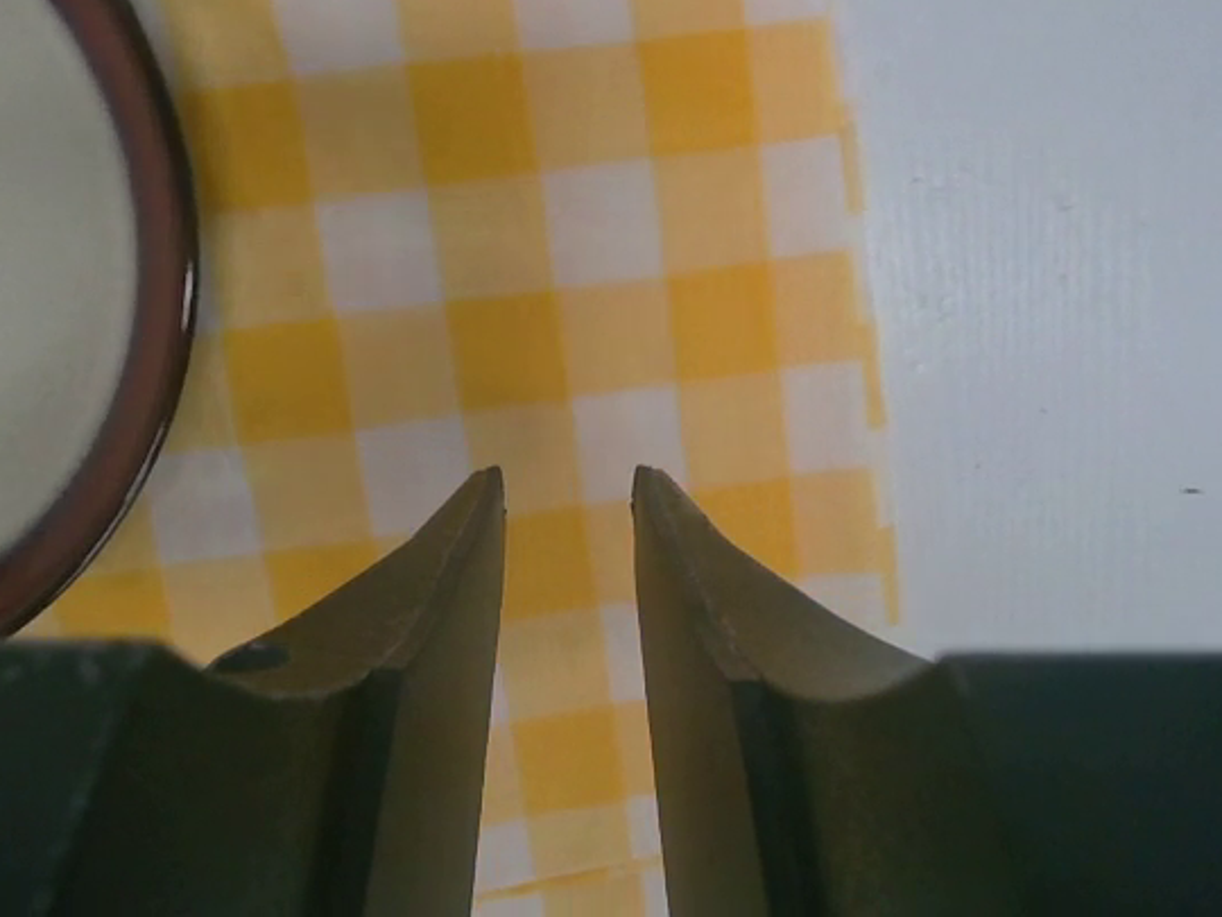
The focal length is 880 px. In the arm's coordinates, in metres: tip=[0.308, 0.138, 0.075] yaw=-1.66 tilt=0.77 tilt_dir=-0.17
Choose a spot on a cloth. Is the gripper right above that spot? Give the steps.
Cloth: pixel (505, 80)
Where the gripper would land: (558, 431)
Error right in the picture ≈ -0.010 m
Error up in the picture ≈ 0.079 m
Picture right, in the arm's axes = (cos(yaw), sin(yaw)) = (cos(-1.66), sin(-1.66)) = (-0.089, -0.996)
Picture up, in the arm's axes = (-sin(yaw), cos(yaw)) = (0.996, -0.089)
Move = error right × picture right + error up × picture up = -0.010 × (-0.089, -0.996) + 0.079 × (0.996, -0.089) = (0.080, 0.003) m
New position = tip + move = (0.308, 0.138) + (0.080, 0.003) = (0.388, 0.141) m
Distance to move = √(0.080² + 0.003²) = 0.080 m
Lined up (within 0.02 m)? 0.080 ≥ 0.02, so no
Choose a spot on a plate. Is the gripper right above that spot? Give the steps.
Plate: pixel (21, 209)
Where the gripper would land: (558, 431)
Error right in the picture ≈ -0.114 m
Error up in the picture ≈ 0.052 m
Picture right, in the arm's axes = (cos(yaw), sin(yaw)) = (cos(-1.66), sin(-1.66)) = (-0.089, -0.996)
Picture up, in the arm's axes = (-sin(yaw), cos(yaw)) = (0.996, -0.089)
Move = error right × picture right + error up × picture up = -0.114 × (-0.089, -0.996) + 0.052 × (0.996, -0.089) = (0.062, 0.109) m
New position = tip + move = (0.308, 0.138) + (0.062, 0.109) = (0.370, 0.247) m
Distance to move = √(0.062² + 0.109²) = 0.125 m
Lined up (within 0.02 m)? 0.125 ≥ 0.02, so no
